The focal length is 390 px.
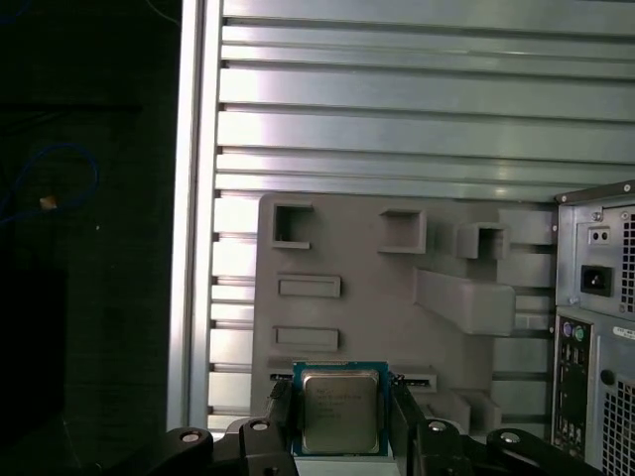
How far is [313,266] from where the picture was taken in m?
0.352

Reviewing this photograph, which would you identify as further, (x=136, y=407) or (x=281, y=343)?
(x=136, y=407)

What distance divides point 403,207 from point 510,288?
12.1 centimetres

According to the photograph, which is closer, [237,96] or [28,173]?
[237,96]

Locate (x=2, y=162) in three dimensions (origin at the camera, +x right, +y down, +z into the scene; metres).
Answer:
(-0.961, -0.246, 1.182)

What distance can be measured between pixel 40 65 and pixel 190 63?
1.169 m

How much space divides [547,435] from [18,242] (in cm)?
140.9

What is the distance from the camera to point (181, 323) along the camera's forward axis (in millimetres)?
356

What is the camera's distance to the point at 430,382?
0.331m

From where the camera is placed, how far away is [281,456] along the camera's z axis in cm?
9.2

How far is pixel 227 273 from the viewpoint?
0.358 metres

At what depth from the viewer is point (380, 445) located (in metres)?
0.150

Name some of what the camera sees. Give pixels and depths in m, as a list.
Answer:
- grey plastic fixture (377,297): 0.352 m
- cpu (341,411): 0.148 m

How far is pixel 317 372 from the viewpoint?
150mm

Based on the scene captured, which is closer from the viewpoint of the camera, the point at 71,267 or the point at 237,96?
the point at 237,96

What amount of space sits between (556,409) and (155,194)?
3.760 ft

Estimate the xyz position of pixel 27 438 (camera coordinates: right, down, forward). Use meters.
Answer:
(-0.890, 0.600, 1.189)

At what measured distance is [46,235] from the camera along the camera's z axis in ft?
3.900
